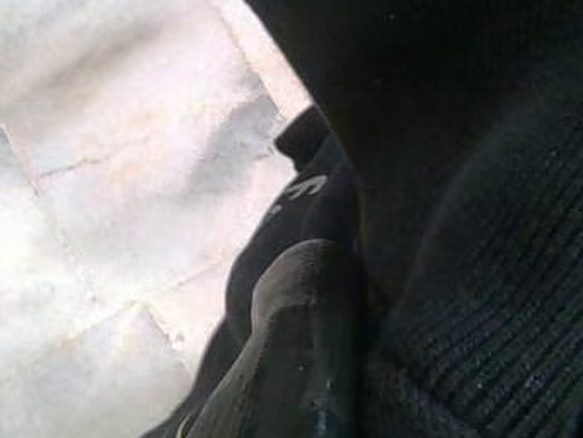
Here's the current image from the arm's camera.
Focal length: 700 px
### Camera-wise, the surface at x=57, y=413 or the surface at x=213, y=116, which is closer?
surface at x=57, y=413

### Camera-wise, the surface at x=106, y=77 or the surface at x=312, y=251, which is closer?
surface at x=312, y=251

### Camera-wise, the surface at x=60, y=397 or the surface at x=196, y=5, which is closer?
surface at x=60, y=397

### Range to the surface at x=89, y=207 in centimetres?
84.4

